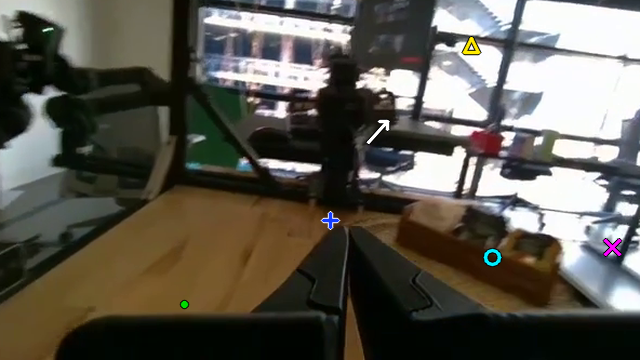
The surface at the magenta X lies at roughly 301.2 cm from the camera.
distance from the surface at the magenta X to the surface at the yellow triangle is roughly 214.0 cm
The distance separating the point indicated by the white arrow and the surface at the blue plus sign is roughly 22.7 cm.
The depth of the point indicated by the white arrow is 60.8 cm.
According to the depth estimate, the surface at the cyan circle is 51.9 cm from the camera.
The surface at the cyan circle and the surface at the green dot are 42.9 cm apart.
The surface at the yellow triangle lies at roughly 319.7 cm from the camera.
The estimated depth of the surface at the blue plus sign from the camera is 70.5 cm.
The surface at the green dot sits 40.0 cm from the camera.
